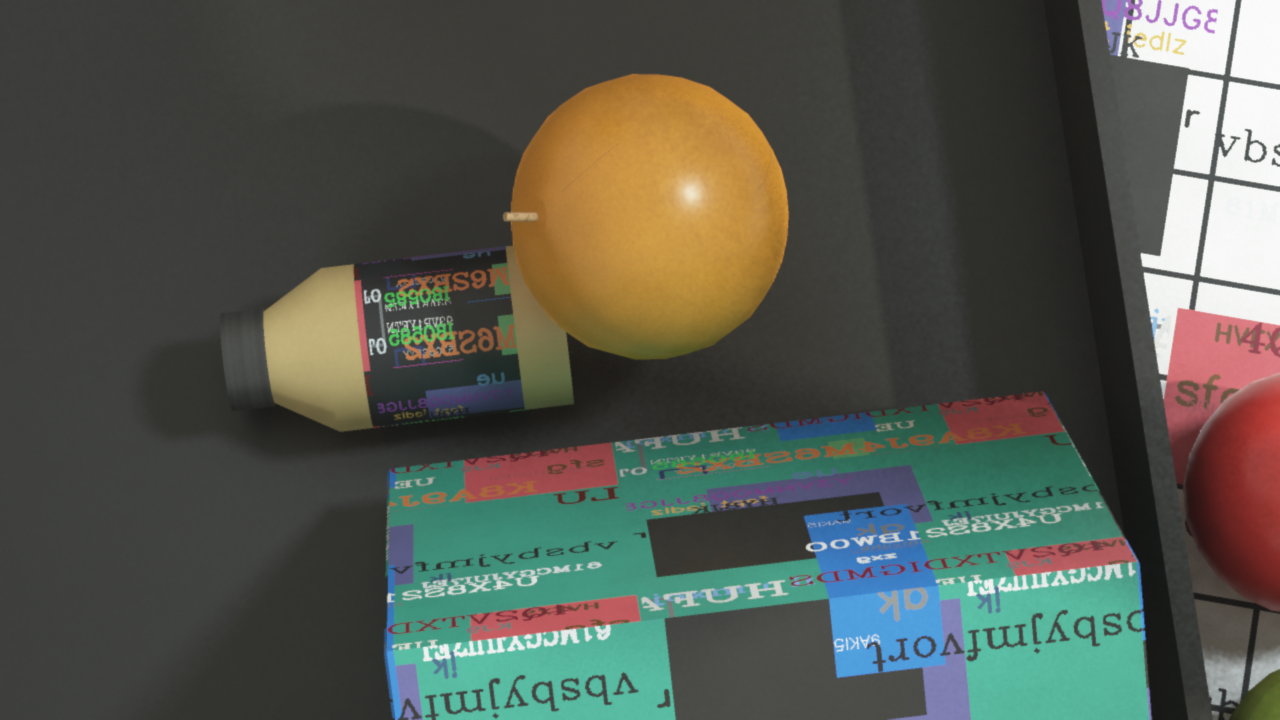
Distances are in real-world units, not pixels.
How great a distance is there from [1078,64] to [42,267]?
0.327 meters

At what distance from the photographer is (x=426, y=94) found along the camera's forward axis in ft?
4.126

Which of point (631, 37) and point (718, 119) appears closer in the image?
point (718, 119)

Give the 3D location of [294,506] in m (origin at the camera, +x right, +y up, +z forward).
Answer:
(-0.106, -0.045, 1.227)

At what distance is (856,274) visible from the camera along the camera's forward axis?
1.243 meters

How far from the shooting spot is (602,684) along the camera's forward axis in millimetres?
1047

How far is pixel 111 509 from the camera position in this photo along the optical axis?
122.7 cm

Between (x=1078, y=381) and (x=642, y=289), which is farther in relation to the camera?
(x=1078, y=381)

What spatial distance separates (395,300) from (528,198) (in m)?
0.065

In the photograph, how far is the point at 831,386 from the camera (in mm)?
1235

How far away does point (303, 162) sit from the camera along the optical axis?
125.3cm

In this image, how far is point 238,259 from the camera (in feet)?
4.086

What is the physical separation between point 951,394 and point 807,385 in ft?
0.146

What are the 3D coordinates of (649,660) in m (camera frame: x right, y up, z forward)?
(0.002, -0.079, 1.046)

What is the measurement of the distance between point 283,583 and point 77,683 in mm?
69

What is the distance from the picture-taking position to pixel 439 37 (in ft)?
4.140

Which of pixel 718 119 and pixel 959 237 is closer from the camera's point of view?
pixel 718 119
